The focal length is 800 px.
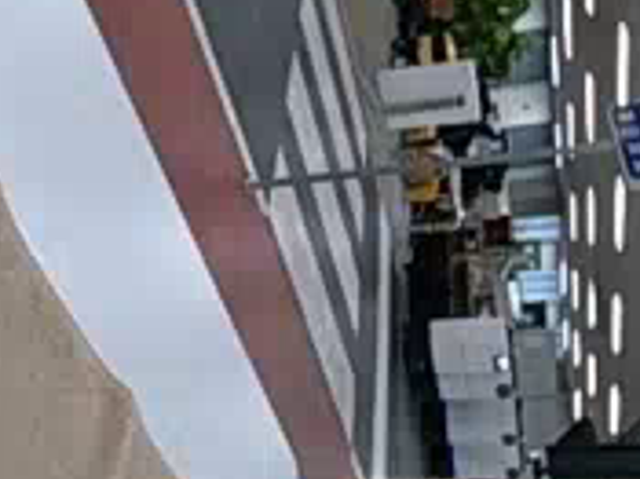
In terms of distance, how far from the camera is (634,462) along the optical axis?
5.193m

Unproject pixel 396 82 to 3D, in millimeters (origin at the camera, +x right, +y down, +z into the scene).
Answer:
(683, -1493, 7770)

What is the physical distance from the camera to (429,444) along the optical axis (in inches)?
375.87

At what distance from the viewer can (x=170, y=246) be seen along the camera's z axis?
2.087 feet

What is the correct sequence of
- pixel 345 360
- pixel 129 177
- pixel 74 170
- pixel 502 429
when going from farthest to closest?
pixel 502 429, pixel 345 360, pixel 129 177, pixel 74 170

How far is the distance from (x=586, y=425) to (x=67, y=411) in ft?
17.885

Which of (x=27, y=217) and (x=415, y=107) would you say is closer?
(x=27, y=217)

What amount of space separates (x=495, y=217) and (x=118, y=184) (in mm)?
10533

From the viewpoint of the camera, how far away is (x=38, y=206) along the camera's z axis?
1.452 feet

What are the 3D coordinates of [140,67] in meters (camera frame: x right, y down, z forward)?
(-0.603, -0.581, 2.600)

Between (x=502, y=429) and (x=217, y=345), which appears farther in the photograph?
(x=502, y=429)

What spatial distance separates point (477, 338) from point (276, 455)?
26.758 feet

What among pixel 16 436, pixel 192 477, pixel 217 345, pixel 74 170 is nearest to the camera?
pixel 16 436

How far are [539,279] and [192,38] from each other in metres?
8.433

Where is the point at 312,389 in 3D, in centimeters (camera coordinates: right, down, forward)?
(-6.5, 86.3, 470.2)

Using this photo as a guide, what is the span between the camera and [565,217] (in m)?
10.965

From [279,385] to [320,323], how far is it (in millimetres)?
1025

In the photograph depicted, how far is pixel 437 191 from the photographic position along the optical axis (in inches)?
361.98

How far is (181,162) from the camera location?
114.69 inches

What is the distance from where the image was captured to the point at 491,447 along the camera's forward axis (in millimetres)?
9615

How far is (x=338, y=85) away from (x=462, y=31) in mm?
4504

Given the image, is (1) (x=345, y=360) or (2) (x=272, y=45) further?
(1) (x=345, y=360)

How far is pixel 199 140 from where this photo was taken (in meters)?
3.126
